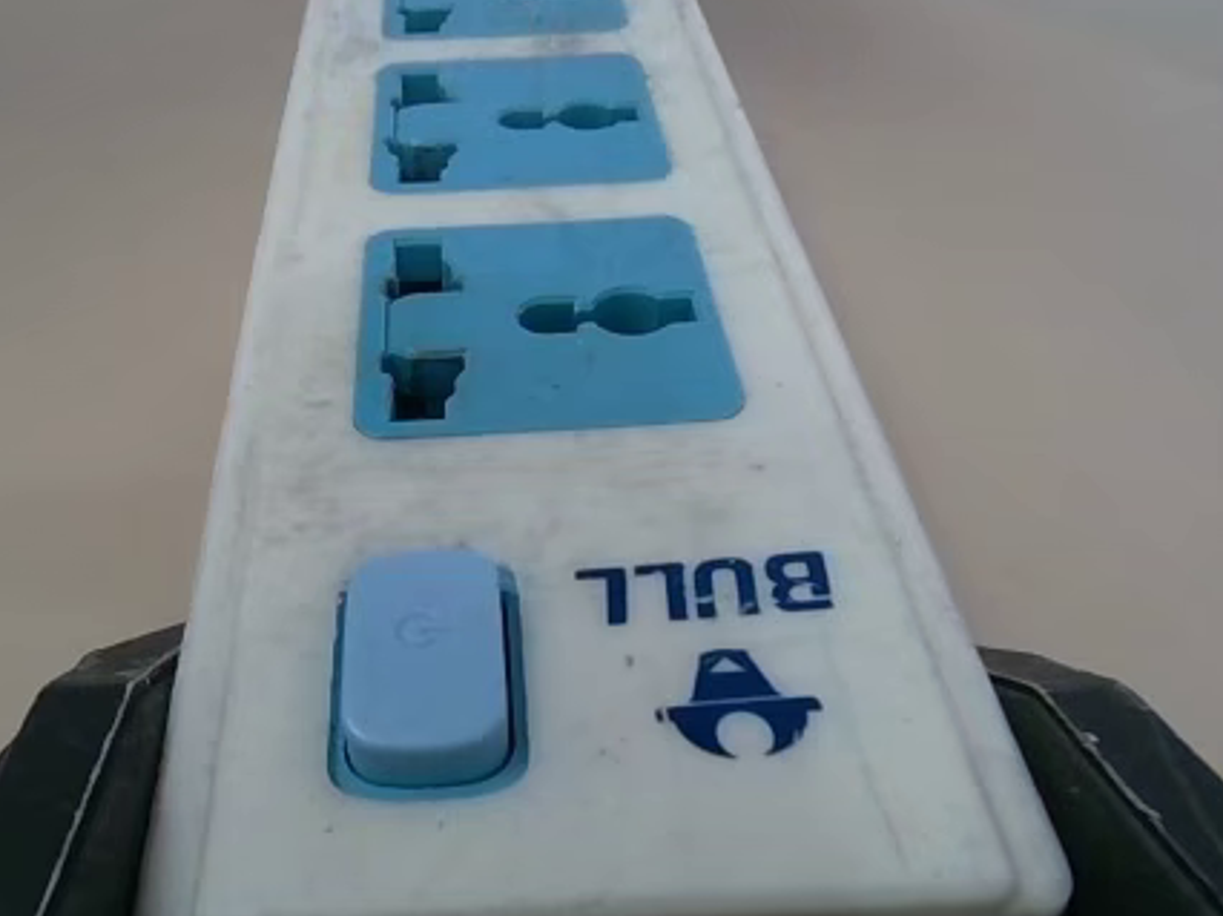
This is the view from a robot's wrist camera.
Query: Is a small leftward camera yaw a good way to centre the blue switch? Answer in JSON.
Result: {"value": "yes"}
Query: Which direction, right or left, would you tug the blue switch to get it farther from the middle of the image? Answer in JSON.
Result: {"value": "left"}
